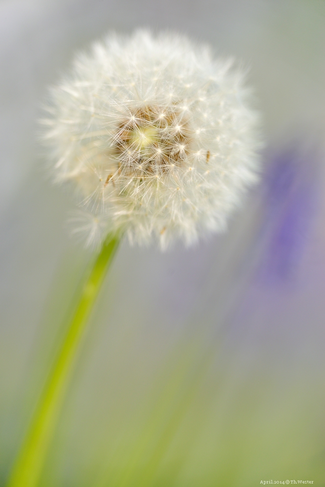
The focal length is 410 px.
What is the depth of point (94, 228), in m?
0.084
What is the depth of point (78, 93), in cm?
8.9
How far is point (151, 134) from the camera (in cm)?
7.8
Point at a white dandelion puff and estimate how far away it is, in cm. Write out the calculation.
Location: (152, 139)
Opposite edges: (76, 58), (227, 217)
Size in pixels = √((227 - 76)² + (217 - 58)²) = 219 px
Actual size ≈ 4.5 cm
Distance from the camera = focal length × actual size / size in pixels = 410 × 4.5 / 219 = 8.4 cm
